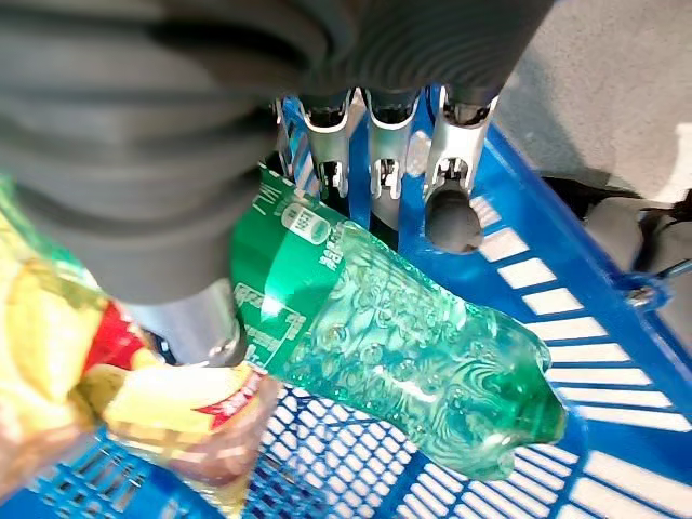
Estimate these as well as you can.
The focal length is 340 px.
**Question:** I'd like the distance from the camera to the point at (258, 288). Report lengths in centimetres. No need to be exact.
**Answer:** Somewhere near 10 cm.

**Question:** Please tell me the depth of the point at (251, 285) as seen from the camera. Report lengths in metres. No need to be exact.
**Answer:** 0.10 m or so.

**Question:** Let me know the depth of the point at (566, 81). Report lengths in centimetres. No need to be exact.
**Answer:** Close to 59 cm.

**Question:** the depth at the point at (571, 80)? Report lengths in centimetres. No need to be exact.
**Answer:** Maybe 58 cm.

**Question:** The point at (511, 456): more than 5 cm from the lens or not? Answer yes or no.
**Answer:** Yes.

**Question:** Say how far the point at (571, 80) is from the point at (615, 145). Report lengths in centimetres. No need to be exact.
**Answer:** Roughly 14 cm in a straight line.

